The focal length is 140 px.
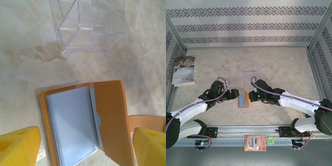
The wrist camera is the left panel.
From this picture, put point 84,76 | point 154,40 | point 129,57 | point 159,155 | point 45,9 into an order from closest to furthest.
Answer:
point 159,155
point 45,9
point 84,76
point 129,57
point 154,40

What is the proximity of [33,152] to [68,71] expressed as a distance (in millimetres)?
130

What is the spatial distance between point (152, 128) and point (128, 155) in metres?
0.039

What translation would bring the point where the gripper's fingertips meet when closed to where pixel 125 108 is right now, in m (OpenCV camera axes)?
(0.040, -0.010, 0.043)

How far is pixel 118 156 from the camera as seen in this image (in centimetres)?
15.6

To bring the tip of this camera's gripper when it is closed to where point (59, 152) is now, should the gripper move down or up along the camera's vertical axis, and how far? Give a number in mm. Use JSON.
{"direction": "down", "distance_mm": 48}

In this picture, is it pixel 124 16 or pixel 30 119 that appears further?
pixel 124 16

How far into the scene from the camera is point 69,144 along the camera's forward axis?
167mm

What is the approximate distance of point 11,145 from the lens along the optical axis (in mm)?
67

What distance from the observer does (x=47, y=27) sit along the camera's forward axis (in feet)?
0.600

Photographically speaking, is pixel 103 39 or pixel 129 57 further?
pixel 129 57

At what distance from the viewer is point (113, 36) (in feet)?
0.920

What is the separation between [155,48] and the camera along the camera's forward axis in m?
0.424

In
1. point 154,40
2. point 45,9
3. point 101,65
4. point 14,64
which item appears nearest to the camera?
point 14,64

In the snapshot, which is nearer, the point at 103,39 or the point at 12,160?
the point at 12,160

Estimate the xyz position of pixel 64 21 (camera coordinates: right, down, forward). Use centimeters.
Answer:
(-2.7, -9.0, 20.2)

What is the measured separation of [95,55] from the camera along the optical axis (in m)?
0.239

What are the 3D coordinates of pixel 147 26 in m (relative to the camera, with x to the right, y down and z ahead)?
(0.193, -0.169, 0.402)

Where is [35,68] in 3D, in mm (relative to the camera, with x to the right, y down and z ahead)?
(-57, -17, 167)

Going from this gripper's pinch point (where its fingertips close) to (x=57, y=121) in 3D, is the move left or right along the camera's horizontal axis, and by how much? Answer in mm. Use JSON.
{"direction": "left", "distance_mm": 32}

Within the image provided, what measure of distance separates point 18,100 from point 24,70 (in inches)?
1.36

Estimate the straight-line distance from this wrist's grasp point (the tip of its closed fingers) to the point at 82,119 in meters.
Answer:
0.089

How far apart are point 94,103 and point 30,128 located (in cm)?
10.6

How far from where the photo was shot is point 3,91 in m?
0.142

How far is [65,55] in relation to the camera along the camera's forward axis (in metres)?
0.198
